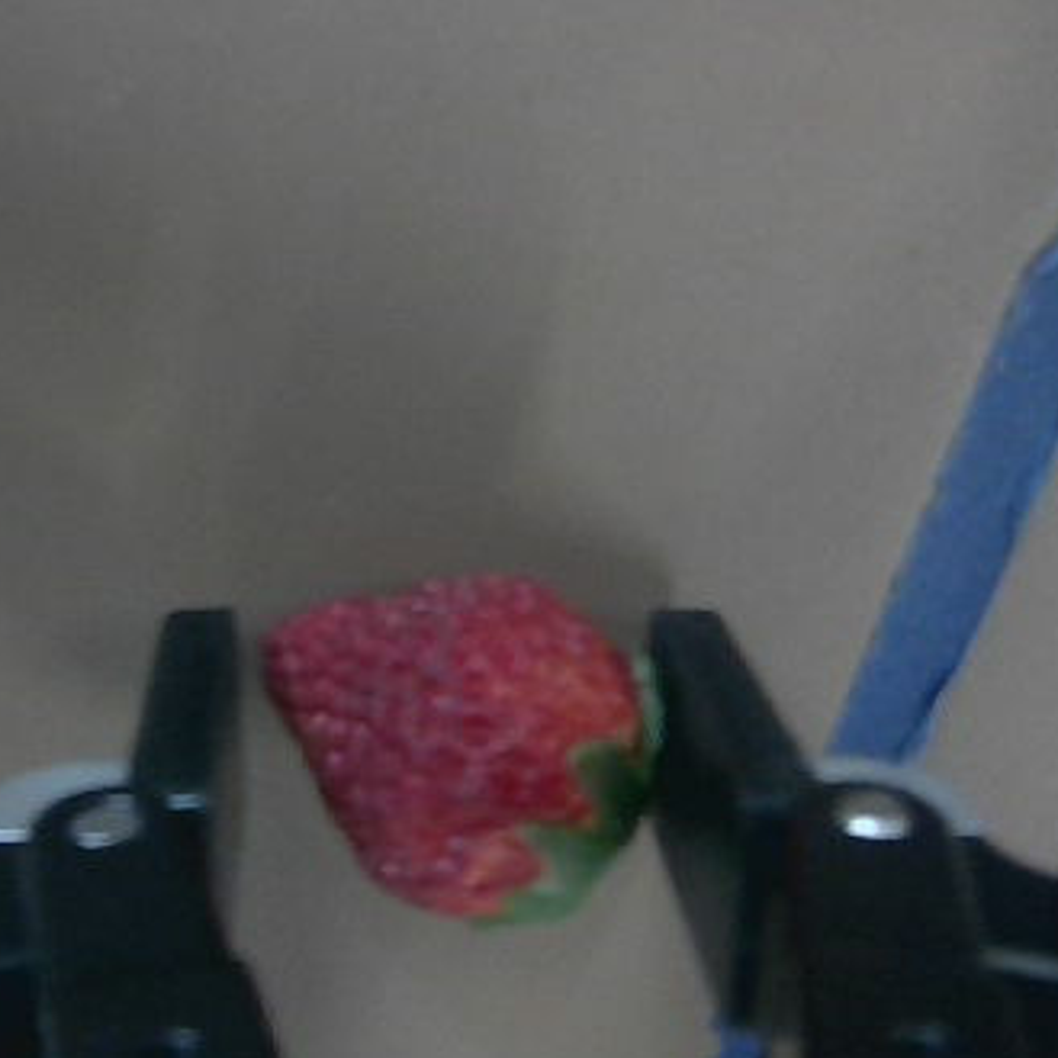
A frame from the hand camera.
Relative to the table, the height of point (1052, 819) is 0 mm.
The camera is 138 mm above the table.
